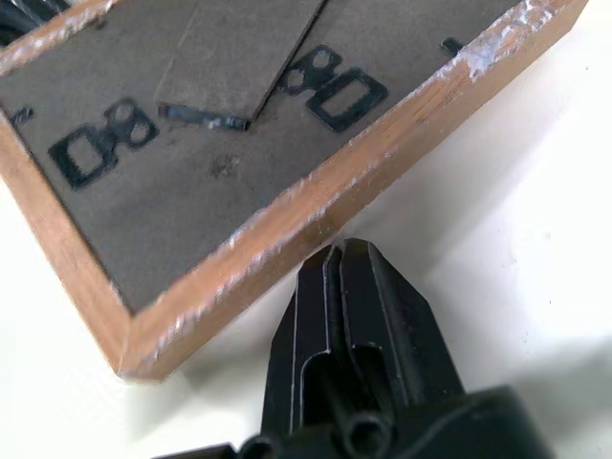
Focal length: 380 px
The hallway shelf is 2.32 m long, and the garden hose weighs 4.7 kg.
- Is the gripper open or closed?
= The gripper is closed.
- If I'm looking through this camera, how far away is the fold-out stand @ (243, 53)? Answer in cm. Just the number.
= 11.3
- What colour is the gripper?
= Black
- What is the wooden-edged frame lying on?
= A white surface
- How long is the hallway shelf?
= 2.32 m
- What distance separates point (352, 111) from the camera? Answer in cm. Just the number.
= 10.1
